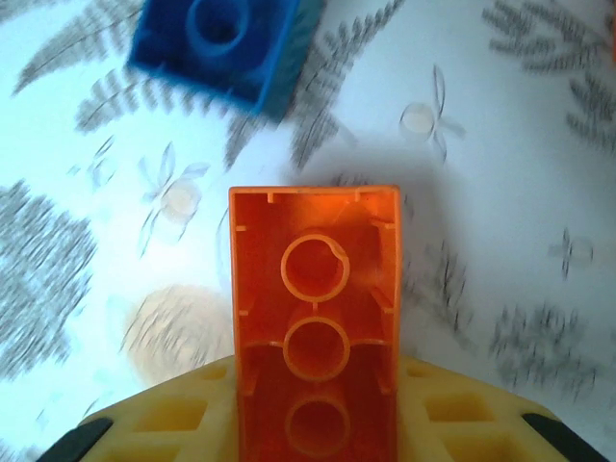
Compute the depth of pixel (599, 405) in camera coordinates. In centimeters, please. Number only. 9.6
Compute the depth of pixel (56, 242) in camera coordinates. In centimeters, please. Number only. 11.2
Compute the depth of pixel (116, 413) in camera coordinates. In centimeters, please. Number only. 6.5
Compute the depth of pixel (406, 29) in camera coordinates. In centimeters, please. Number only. 9.3
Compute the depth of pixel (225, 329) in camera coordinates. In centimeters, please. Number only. 10.8
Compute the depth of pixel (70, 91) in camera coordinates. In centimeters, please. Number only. 10.6
